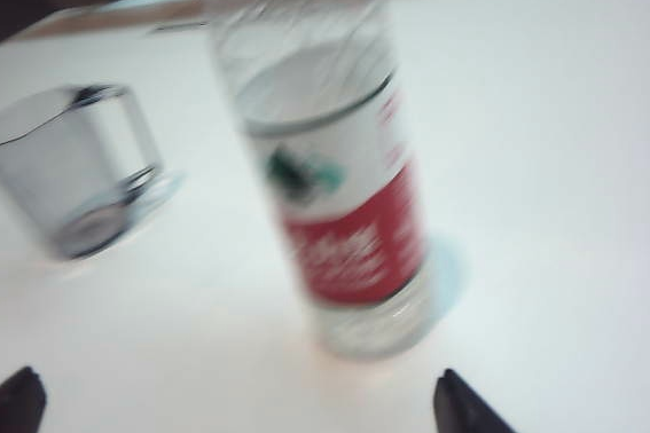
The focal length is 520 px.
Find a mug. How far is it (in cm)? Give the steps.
Position in the image: (71, 170)
Edges: (28, 97), (134, 224)
Span in the image = sqrt((134 - 28)^2 + (224 - 97)^2) = 165 px
Real span ≈ 12.0 cm
Depth = focal length * real span / span in the image = 520 * 12.0 / 165 = 37.8 cm
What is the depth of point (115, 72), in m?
0.721
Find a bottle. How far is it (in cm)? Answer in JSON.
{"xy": [329, 165], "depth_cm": 18.0}
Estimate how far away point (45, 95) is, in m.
0.383
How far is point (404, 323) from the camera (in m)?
0.234
